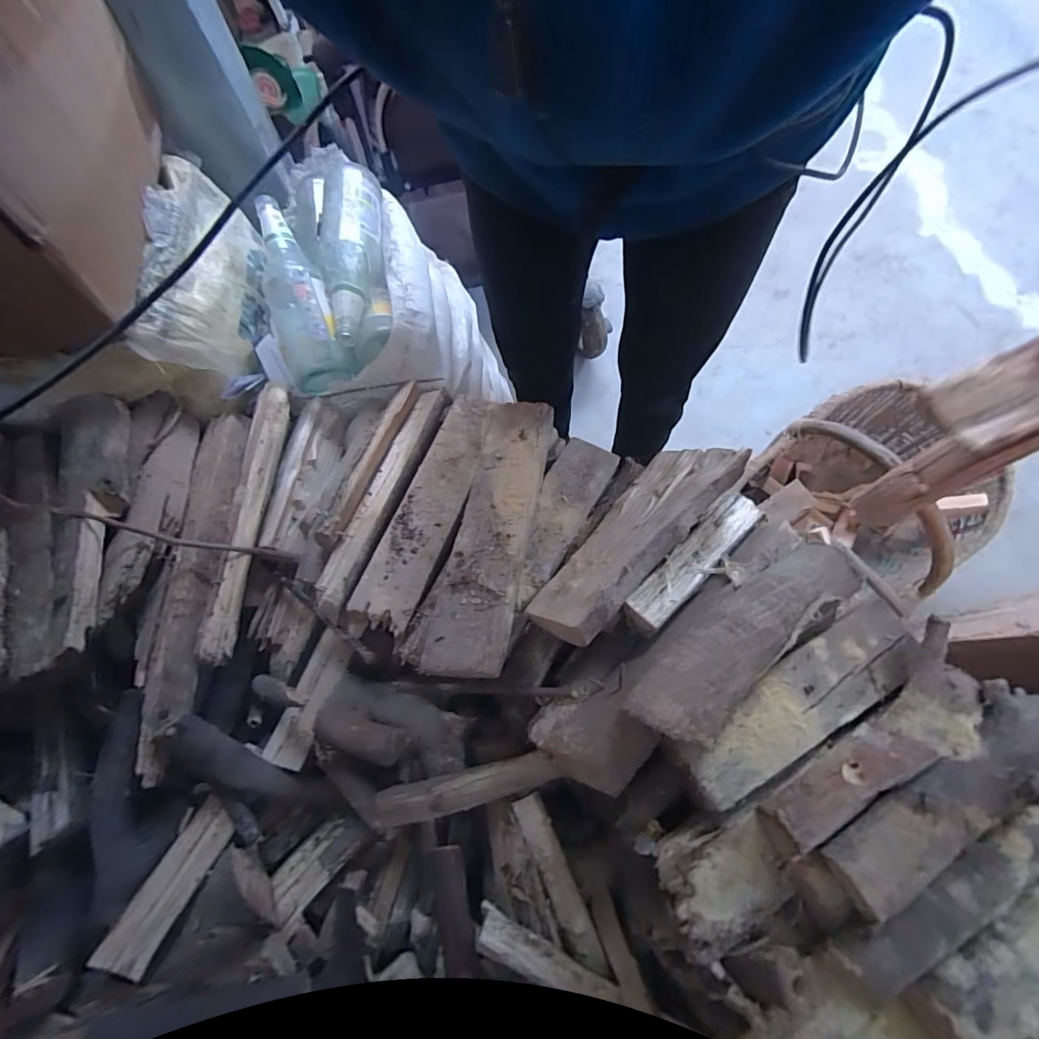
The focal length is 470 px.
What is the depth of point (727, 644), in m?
0.358
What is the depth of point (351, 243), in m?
0.549
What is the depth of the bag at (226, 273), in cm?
56.5
